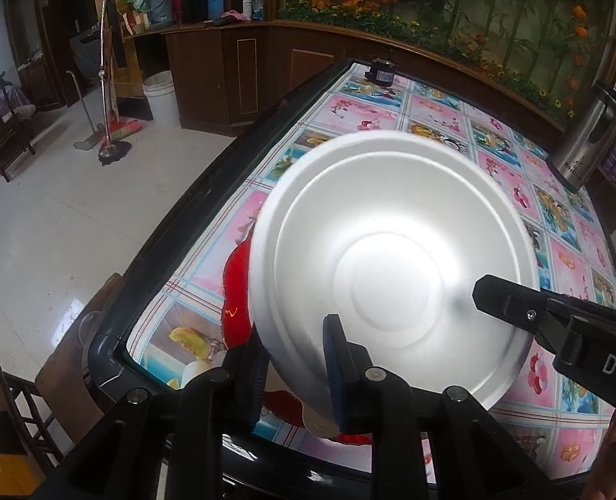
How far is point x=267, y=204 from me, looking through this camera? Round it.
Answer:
Approximately 11 cm.
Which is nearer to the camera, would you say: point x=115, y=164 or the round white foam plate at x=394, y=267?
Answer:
The round white foam plate at x=394, y=267.
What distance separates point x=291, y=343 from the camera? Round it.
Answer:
Approximately 10 cm.
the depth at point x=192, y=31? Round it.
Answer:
Approximately 99 cm.
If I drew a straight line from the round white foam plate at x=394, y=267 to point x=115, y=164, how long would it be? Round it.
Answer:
Approximately 184 cm.
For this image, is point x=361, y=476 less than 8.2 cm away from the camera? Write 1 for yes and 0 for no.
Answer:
0
